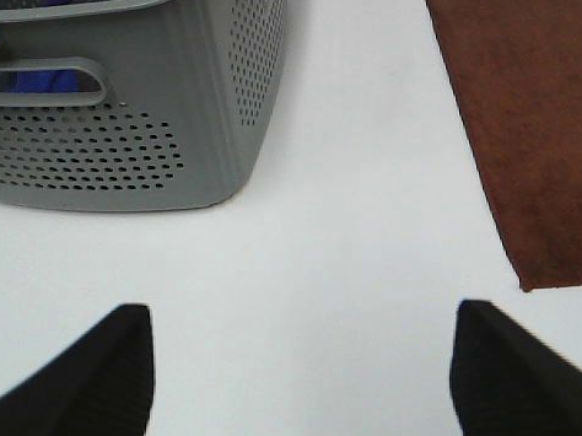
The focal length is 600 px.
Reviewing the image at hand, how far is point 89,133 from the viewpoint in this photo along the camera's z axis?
402mm

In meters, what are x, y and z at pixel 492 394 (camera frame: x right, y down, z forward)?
(0.033, 0.029, 0.102)

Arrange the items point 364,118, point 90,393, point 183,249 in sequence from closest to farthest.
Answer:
point 90,393 → point 183,249 → point 364,118

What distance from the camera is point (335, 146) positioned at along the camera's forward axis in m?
0.504

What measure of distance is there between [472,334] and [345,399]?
0.277 m

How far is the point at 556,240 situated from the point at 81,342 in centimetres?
39.3

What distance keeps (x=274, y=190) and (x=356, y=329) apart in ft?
0.447

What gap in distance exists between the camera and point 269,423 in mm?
367

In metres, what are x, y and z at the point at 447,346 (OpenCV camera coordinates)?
(0.098, 0.081, 0.386)

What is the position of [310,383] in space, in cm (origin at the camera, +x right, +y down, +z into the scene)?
(1.2, 10.1, 37.9)

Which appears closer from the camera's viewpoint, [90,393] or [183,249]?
[90,393]

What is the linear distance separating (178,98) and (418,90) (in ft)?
0.813

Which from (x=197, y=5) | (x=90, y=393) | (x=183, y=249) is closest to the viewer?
(x=90, y=393)

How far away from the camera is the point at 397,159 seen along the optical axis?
489 millimetres

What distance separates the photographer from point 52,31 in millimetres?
331

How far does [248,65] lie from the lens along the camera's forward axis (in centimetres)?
44.5

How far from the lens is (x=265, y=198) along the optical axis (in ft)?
1.561

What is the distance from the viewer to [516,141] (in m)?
0.487

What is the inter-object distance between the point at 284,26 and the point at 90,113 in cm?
24.4

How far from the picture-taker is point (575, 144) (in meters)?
0.480

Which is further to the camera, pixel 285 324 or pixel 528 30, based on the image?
pixel 528 30

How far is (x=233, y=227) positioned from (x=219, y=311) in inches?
2.78
